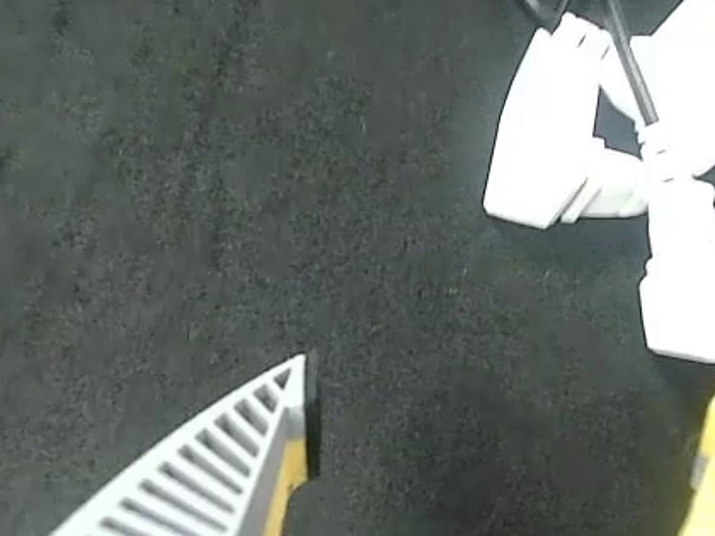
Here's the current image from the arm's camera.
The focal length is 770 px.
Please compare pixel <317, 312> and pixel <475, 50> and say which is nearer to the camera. Pixel <317, 312>.
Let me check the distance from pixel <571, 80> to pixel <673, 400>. ~88mm.
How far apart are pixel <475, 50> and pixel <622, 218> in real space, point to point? ~70mm.
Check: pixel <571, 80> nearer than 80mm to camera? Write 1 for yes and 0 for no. 0
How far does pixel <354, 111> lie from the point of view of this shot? ~231mm.
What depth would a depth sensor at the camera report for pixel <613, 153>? ~205mm.
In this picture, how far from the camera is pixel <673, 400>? ~205mm.
